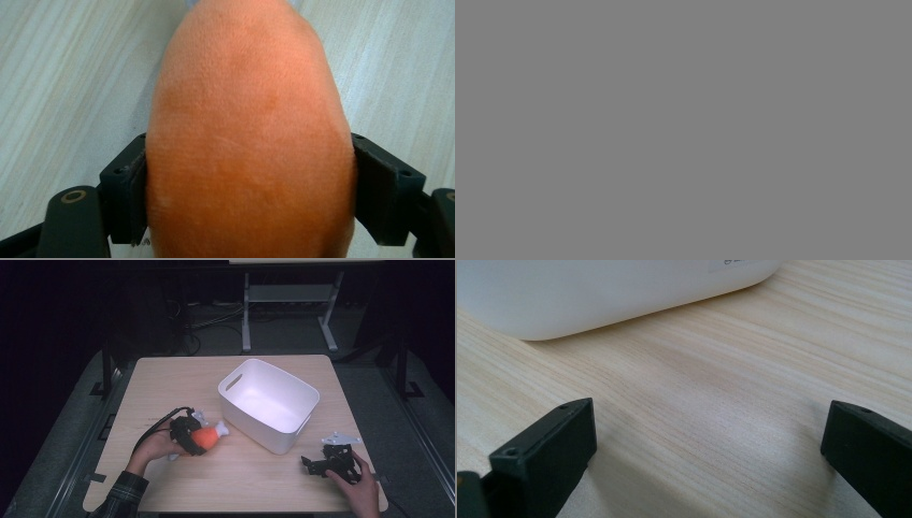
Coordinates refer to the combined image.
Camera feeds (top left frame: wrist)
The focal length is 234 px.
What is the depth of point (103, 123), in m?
0.120
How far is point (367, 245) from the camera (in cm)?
11.8
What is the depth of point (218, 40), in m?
0.069
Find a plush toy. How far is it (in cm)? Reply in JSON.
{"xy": [247, 108], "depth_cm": 6.4}
